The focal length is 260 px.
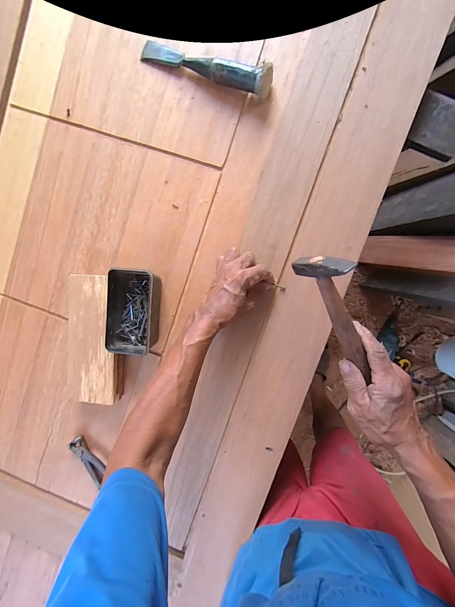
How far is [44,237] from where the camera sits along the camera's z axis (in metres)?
0.510

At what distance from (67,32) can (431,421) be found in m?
1.613

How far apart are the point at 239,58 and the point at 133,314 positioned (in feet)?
1.543

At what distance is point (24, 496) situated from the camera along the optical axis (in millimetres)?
538

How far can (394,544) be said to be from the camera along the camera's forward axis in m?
0.415

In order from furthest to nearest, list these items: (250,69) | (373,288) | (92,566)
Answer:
(373,288)
(250,69)
(92,566)

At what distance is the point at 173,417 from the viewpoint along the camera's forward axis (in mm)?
354

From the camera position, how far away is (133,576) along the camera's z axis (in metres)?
0.216

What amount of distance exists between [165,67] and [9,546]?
989mm

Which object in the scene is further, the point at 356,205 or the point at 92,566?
the point at 356,205

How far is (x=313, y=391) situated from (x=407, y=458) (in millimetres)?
703

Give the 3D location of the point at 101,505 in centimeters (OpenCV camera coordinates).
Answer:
(-13.0, 20.9, 27.1)

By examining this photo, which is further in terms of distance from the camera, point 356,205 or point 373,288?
point 373,288

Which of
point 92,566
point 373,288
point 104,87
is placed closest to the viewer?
point 92,566

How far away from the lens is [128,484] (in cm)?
28.7

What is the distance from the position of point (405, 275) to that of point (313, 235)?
611 millimetres

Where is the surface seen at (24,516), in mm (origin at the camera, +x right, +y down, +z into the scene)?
(-420, 441, 544)

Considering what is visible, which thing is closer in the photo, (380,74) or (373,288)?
(380,74)

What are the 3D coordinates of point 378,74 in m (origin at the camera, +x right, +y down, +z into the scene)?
(0.237, -0.360, 0.413)

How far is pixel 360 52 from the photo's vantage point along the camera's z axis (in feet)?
1.369

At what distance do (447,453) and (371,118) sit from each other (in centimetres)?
117.8

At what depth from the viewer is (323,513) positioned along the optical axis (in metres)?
0.510

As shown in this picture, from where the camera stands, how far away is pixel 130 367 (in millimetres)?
508
